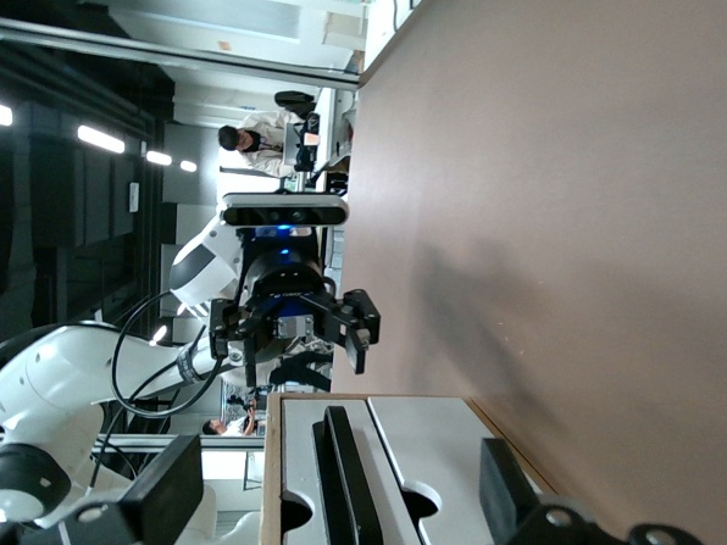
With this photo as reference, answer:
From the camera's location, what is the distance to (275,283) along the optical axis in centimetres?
42.6

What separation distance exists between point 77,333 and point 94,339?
26 millimetres

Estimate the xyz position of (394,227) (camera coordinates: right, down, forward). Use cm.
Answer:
(5.8, -8.3, 86.9)

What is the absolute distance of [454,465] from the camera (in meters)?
0.35

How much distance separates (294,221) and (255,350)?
0.12 metres

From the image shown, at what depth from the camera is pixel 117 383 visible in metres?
0.61

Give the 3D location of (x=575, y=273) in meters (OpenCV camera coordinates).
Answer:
(0.153, 0.001, 0.335)

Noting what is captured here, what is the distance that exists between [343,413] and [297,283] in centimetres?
13.7

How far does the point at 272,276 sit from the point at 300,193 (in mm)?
83

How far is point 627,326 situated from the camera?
0.28 metres

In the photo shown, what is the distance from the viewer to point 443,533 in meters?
0.27

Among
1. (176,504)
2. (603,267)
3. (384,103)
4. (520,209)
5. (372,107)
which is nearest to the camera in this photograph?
(176,504)

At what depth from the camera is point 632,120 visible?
287 millimetres

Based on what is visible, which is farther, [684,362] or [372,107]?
[372,107]

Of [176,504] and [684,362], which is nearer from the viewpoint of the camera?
[176,504]

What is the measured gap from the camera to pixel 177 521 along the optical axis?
0.433 feet

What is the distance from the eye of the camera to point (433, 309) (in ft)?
2.06

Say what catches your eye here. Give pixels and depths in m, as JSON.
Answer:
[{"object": "handle", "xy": [347, 487], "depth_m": 0.259}]
